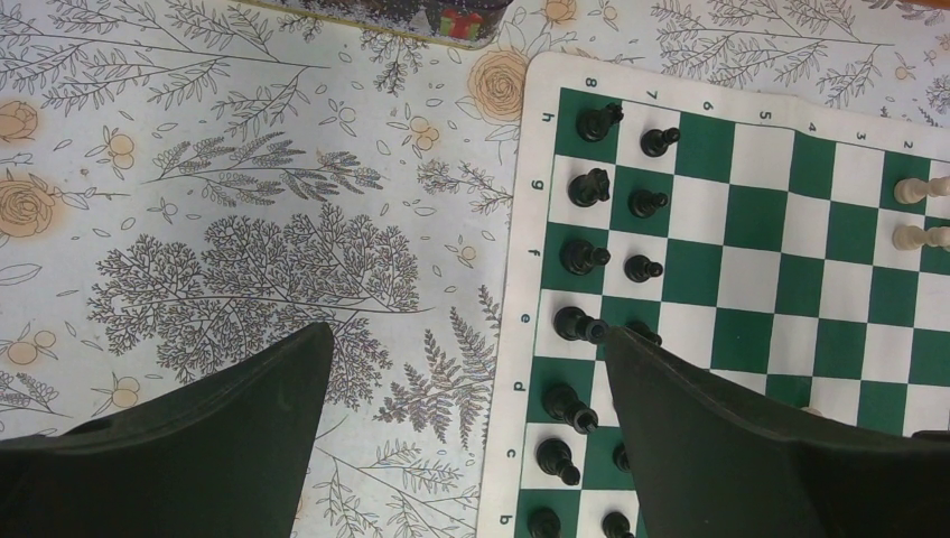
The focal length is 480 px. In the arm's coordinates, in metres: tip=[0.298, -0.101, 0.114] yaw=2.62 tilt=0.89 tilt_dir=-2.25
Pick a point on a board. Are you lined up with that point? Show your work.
Board: at (790, 302)
Going straight down, the gripper lands at: (433, 310)
Offset right in the picture ~ 0.219 m
Offset up in the picture ~ 0.004 m
Picture right, in the arm's axes = (cos(yaw), sin(yaw)) = (cos(2.62), sin(2.62)) = (-0.867, 0.498)
Picture up, in the arm's axes = (-sin(yaw), cos(yaw)) = (-0.498, -0.867)
Move = offset right * picture right + offset up * picture up = 0.219 * (-0.867, 0.498) + 0.004 * (-0.498, -0.867) = (-0.192, 0.106) m
Target = tip + move = (0.298, -0.101) + (-0.192, 0.106) = (0.106, 0.005) m
Length of the move = sqrt((-0.192)**2 + 0.106**2) = 0.219 m
Lined up (within 0.02 m)? 0.219 >= 0.02, so no
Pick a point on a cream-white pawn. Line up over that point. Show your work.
Cream-white pawn: at (912, 189)
Going straight down, the gripper lands at: (433, 310)
Offset right in the picture ~ 0.298 m
Offset up in the picture ~ 0.075 m
Picture right, in the arm's axes = (cos(yaw), sin(yaw)) = (cos(2.62), sin(2.62)) = (-0.867, 0.498)
Picture up, in the arm's axes = (-sin(yaw), cos(yaw)) = (-0.498, -0.867)
Move = offset right * picture right + offset up * picture up = 0.298 * (-0.867, 0.498) + 0.075 * (-0.498, -0.867) = (-0.296, 0.083) m
Target = tip + move = (0.298, -0.101) + (-0.296, 0.083) = (0.002, -0.018) m
Length of the move = sqrt((-0.296)**2 + 0.083**2) = 0.307 m
Lined up to begin with (within 0.02 m)? 0.307 >= 0.02, so no
